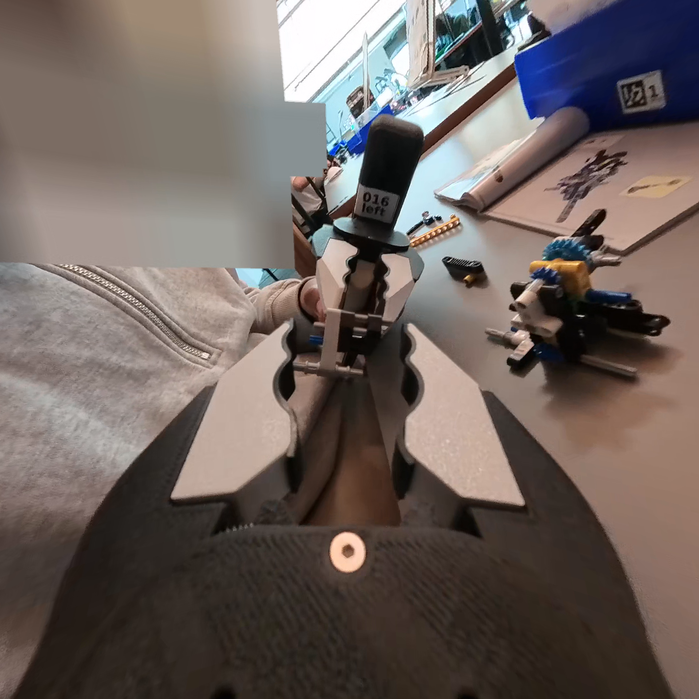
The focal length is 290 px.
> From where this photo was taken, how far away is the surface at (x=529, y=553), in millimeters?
Approximately 53 millimeters.
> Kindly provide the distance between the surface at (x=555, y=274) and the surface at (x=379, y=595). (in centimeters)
Around 15.5 centimeters, point to point.
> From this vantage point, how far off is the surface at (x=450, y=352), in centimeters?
Somewhere near 23.1 centimeters.
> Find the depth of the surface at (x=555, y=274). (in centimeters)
14.2 centimeters.
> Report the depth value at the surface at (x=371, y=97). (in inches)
The camera is 88.8 inches from the surface at (x=371, y=97).
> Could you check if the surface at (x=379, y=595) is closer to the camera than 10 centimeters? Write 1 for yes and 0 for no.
1
